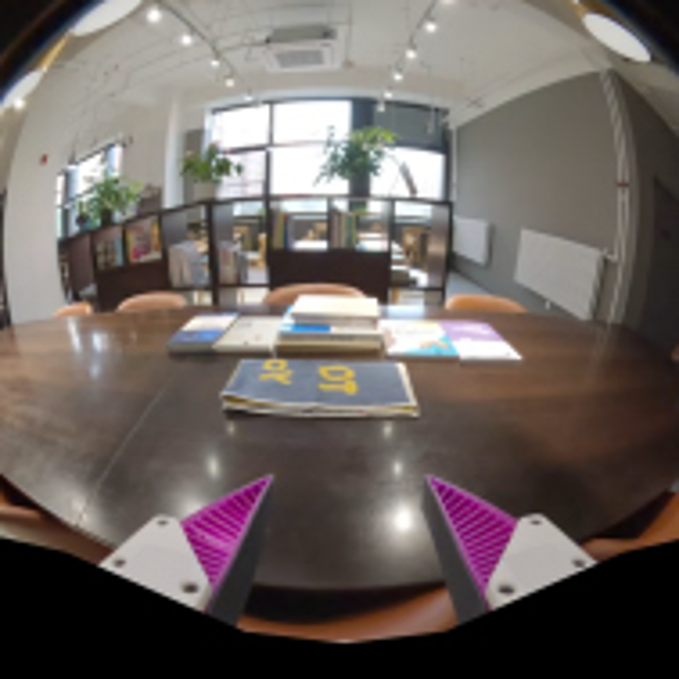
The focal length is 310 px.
greater camera distance (the tabletop at 123,425, the surface at 303,152) - the surface at 303,152
